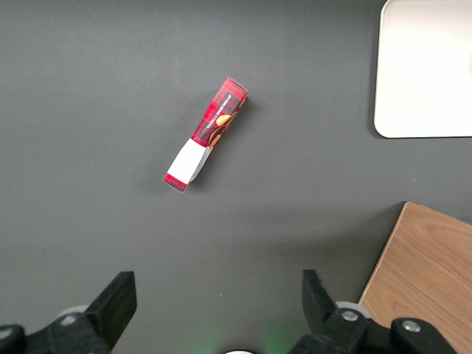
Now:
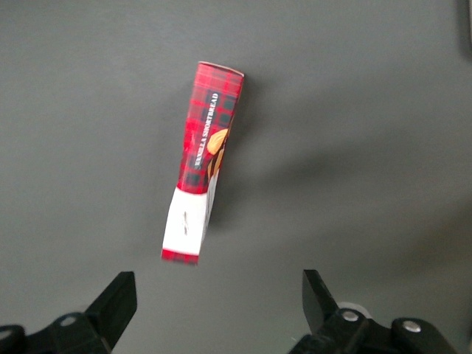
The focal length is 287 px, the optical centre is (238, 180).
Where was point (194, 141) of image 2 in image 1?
[210, 114]
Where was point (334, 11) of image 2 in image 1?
[305, 82]
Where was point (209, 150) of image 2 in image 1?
[216, 122]
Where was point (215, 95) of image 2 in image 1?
[230, 96]
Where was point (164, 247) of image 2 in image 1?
[168, 172]
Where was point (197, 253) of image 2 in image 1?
[186, 183]
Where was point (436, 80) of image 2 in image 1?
[352, 139]
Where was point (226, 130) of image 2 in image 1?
[229, 115]
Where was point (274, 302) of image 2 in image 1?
[217, 258]
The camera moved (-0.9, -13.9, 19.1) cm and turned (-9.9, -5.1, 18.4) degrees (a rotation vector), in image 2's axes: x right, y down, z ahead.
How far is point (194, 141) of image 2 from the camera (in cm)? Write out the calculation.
Same point in image 1: (210, 114)
Lens distortion: small
With the camera's turn undone = (210, 114) rotated by (9.9, 5.1, -18.4) degrees = (206, 70)
Parallax in y = 70 − 141 = -71 px
Pixels from centre = 70 − 180 = -110 px
Depth = (focal length × move down − pixels from centre × move ahead) / parallax = (287 × (-13.9) − (-110) × 19.1) / (-71) = (-3989.3 − (-2101)) / (-71) = -1888.3 / (-71) = 26.6 cm
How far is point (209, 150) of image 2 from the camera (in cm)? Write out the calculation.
Same point in image 1: (216, 122)
Lens distortion: small
With the camera's turn undone = (216, 122) rotated by (9.9, 5.1, -18.4) degrees = (215, 76)
Parallax in y = 76 − 150 = -74 px
Pixels from centre = 76 − 180 = -104 px
Depth = (focal length × move down − pixels from centre × move ahead) / parallax = (287 × (-13.9) − (-104) × 19.1) / (-74) = (-3989.3 − (-1986.4)) / (-74) = -2002.9 / (-74) = 27.1 cm
